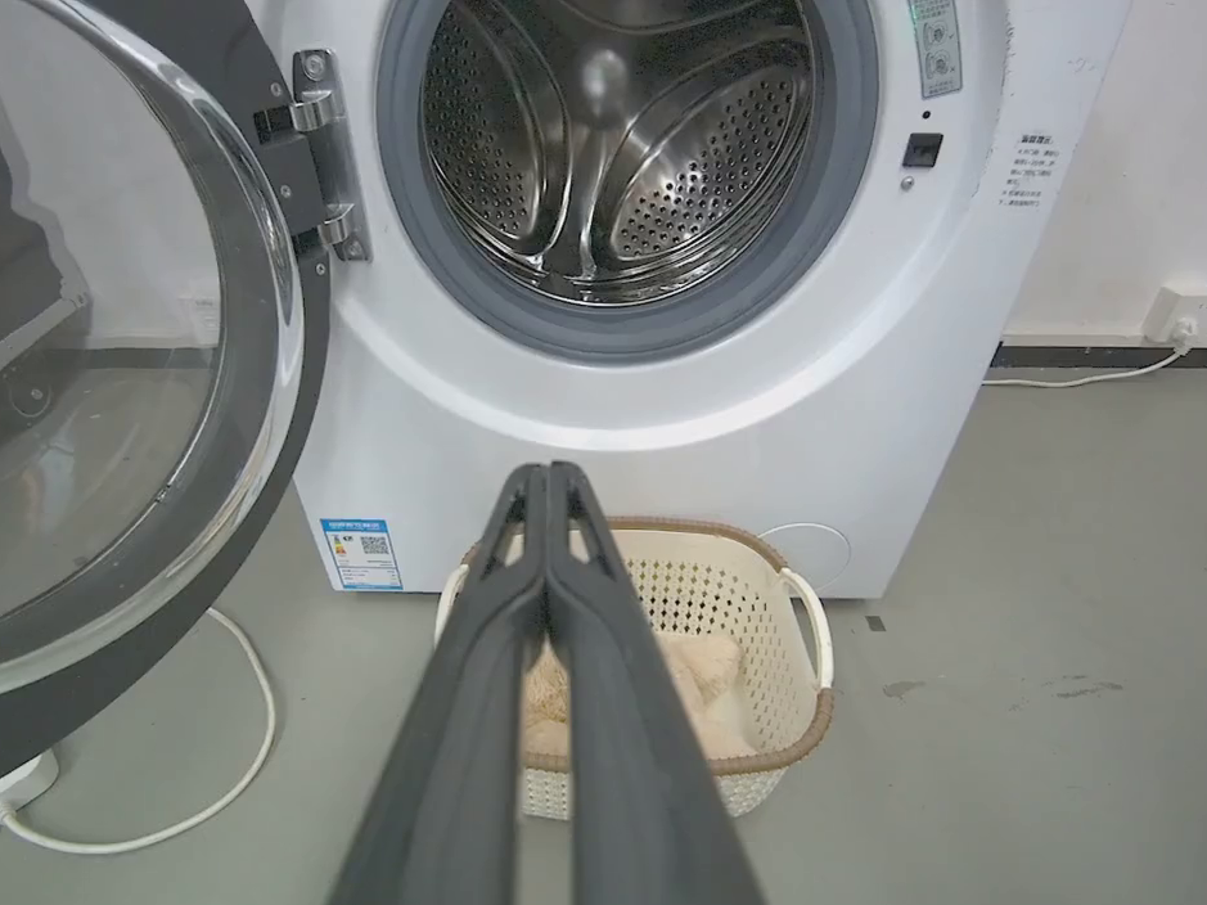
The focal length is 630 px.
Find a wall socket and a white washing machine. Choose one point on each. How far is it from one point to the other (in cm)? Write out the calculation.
Wall socket: at (1187, 302), depth: about 98.6 cm
White washing machine: at (609, 318), depth: about 53.5 cm
Gap in the image plane: about 99.3 cm
Depth gap = 98.6 - 53.5 = 45.1 cm
Total distance = sqrt(gap in the image plane^2 + depth gap^2) = sqrt(99.3^2 + 45.1^2) = 109.1 cm
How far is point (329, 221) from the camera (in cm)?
43.9
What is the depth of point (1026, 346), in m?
1.076
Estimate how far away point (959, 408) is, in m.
0.523
